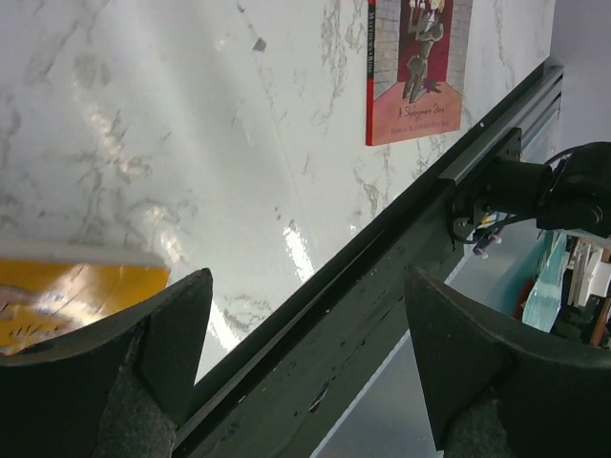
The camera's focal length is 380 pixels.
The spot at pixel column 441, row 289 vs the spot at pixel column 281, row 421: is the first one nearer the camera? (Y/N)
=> Y
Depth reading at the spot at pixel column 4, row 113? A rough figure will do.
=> 130 millimeters
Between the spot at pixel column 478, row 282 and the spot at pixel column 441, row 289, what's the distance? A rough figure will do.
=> 469 millimeters
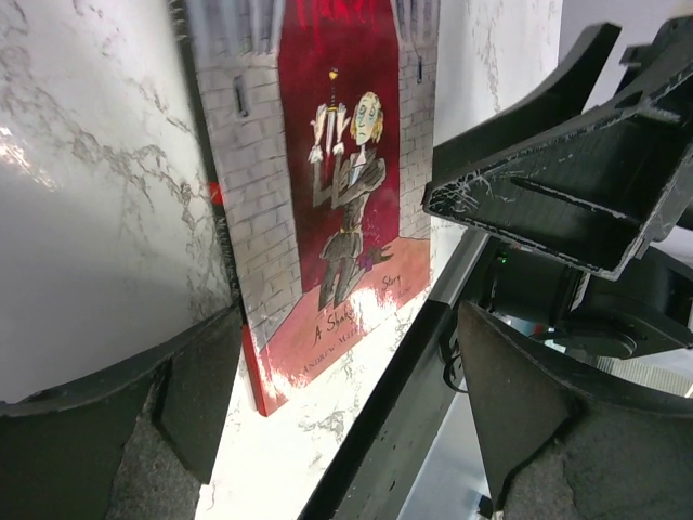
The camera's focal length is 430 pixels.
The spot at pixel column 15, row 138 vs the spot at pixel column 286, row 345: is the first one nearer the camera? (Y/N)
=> Y
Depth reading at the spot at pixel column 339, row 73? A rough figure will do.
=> 159 millimeters
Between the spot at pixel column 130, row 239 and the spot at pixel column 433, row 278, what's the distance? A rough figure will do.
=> 227 millimeters
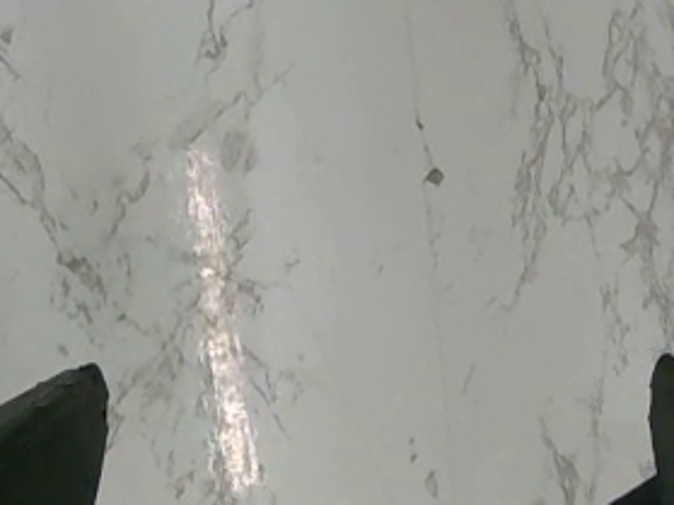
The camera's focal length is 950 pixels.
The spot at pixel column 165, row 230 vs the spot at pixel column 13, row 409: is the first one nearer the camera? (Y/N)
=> N
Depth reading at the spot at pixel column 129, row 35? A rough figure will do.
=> 251 millimeters
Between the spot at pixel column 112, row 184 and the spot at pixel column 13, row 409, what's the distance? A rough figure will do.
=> 131 millimeters
